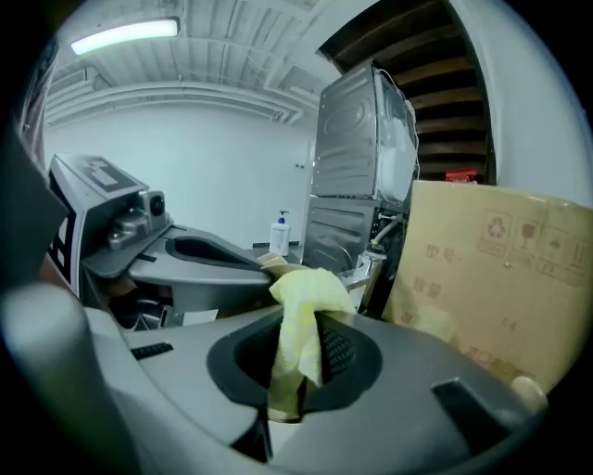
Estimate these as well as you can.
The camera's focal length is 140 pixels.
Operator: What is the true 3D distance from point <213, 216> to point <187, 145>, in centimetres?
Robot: 109.9cm
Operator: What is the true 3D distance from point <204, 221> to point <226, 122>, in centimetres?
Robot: 149.4cm
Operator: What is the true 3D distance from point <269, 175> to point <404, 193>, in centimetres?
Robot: 198.1cm
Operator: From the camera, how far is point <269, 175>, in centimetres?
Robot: 213.6cm
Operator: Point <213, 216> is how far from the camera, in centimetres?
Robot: 188.0cm
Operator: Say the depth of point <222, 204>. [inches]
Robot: 75.0in
